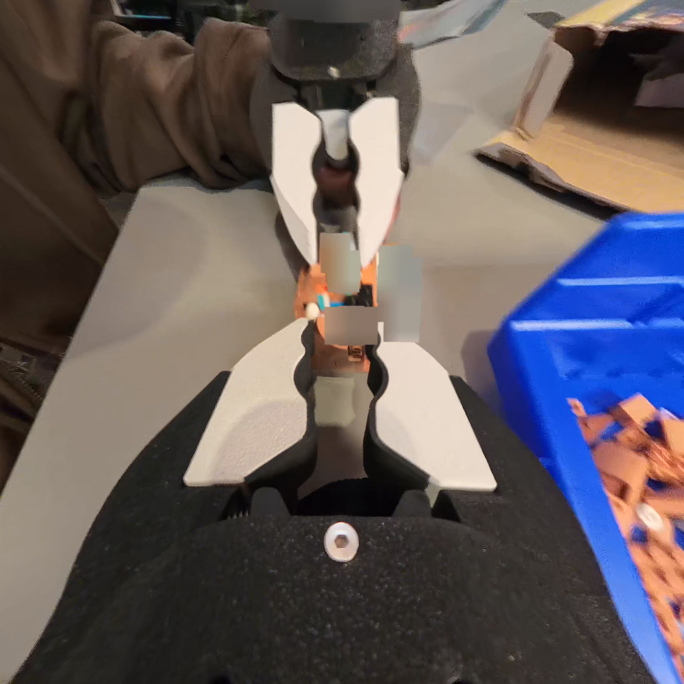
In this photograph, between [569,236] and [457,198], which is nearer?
[569,236]

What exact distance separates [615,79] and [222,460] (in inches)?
22.62

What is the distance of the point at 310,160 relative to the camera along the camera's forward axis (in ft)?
0.518

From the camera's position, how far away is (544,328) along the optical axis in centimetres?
13.2

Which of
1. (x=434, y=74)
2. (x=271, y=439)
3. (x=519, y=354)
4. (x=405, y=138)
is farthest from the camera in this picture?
(x=434, y=74)

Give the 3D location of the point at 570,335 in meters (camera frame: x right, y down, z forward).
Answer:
(0.108, -0.003, 0.136)

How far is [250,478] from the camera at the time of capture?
0.063m

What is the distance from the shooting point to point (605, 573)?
8.8 centimetres

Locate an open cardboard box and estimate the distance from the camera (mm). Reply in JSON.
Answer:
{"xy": [555, 148], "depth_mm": 285}

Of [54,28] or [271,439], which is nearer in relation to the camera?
[271,439]

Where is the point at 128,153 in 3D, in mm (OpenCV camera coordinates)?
(-205, -181, 275)

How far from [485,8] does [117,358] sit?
364 mm

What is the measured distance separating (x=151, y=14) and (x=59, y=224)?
16.02 inches

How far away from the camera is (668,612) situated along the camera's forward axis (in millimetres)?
112

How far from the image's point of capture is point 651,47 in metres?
0.323

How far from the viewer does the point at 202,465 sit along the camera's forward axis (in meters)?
0.065

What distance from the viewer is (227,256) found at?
23.9 centimetres

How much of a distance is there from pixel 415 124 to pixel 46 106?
302mm
